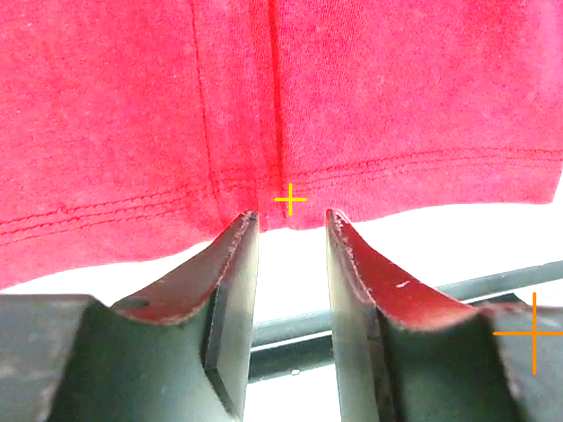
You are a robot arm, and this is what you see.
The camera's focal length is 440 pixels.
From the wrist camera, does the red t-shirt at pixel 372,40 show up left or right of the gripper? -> Right!
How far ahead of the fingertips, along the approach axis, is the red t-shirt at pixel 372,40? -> Estimated 3.9 centimetres.
